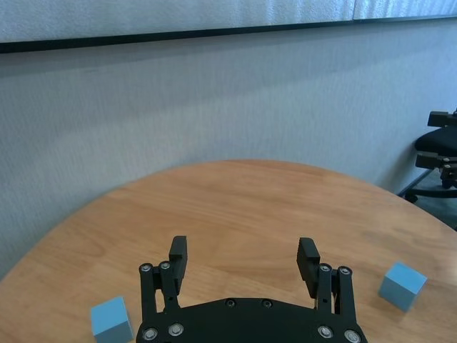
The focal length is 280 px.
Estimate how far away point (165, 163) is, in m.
0.565
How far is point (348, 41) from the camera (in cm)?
79.3
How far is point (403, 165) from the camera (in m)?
1.553
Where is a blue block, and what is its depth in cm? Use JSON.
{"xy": [111, 319], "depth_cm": 25.5}
